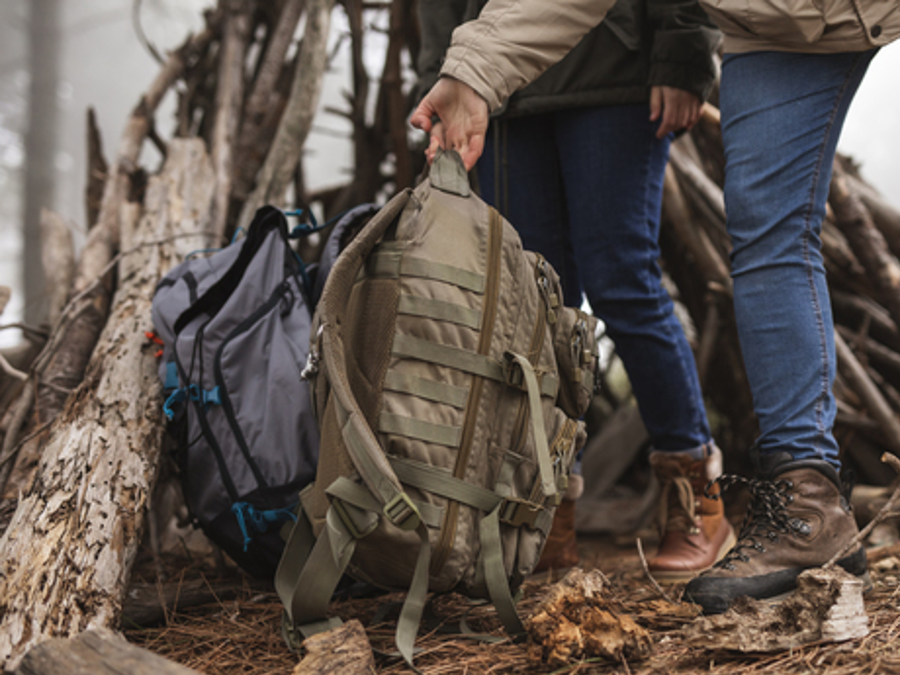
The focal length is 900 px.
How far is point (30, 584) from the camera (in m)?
1.008
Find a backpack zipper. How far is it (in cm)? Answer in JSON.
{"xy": [478, 386], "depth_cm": 106.6}
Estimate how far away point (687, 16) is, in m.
1.370
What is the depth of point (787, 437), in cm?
112.6
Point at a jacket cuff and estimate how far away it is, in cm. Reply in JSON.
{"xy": [685, 61], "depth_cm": 135.9}
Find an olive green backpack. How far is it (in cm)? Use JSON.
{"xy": [437, 411], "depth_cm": 104.6}
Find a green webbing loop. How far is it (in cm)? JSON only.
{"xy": [537, 423], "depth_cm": 106.8}
